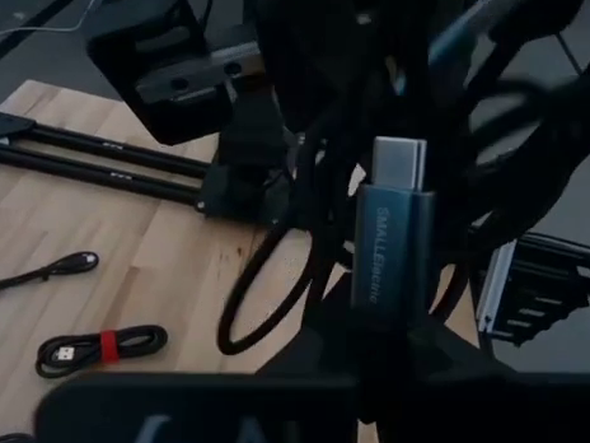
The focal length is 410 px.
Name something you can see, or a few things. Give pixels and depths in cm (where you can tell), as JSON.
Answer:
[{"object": "grey-shelled plug", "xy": [398, 236], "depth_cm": 8.1}, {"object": "thin stray cable", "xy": [42, 269]}]

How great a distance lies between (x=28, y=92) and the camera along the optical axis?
2.303ft

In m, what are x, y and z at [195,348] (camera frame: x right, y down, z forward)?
(-0.115, 0.147, 0.487)

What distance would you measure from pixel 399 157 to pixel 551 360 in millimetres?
1821

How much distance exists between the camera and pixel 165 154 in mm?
656

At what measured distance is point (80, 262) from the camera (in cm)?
51.7

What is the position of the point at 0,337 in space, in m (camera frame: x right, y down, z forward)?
(-0.312, 0.124, 0.460)

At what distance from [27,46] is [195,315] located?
230.8 cm

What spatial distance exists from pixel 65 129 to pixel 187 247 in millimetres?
278

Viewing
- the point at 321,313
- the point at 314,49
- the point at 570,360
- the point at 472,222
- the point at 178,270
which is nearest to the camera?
the point at 321,313

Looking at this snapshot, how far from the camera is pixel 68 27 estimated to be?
2374 mm

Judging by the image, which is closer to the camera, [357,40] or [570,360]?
[357,40]

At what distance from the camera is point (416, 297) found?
0.260 ft

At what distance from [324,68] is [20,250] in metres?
0.533

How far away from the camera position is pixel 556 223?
189.0cm

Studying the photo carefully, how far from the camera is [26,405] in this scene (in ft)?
1.386

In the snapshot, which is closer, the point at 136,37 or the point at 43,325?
the point at 136,37

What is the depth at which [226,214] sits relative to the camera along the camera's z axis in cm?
59.9
